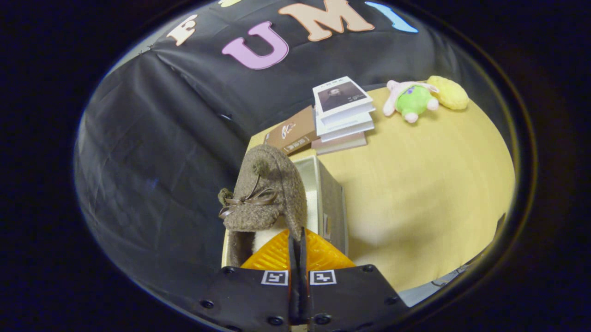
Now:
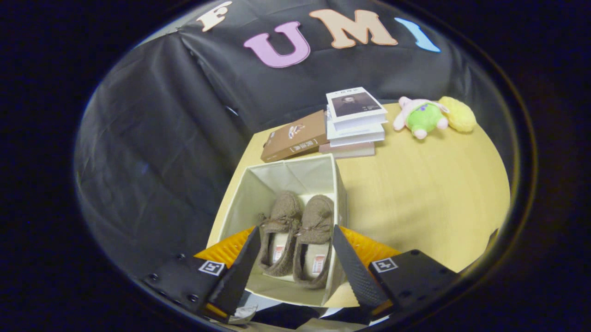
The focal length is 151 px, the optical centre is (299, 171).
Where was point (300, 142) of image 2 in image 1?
[292, 141]
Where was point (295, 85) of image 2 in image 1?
[281, 83]
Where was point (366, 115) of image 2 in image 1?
[352, 106]
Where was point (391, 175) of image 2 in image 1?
[386, 163]
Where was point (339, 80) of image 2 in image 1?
[324, 71]
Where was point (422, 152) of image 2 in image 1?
[416, 136]
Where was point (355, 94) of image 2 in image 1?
[340, 85]
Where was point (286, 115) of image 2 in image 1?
[279, 113]
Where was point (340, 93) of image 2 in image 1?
[326, 85]
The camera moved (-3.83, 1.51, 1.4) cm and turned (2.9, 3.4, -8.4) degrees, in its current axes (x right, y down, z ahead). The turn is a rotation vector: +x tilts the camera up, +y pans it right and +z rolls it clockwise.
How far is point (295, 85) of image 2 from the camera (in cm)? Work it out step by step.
Same point in image 1: (281, 83)
Lens distortion: too large to triangulate
Depth ≈ 70.0 cm
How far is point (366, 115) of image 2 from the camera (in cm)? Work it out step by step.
Same point in image 1: (352, 106)
Lens distortion: too large to triangulate
Depth ≈ 37.8 cm
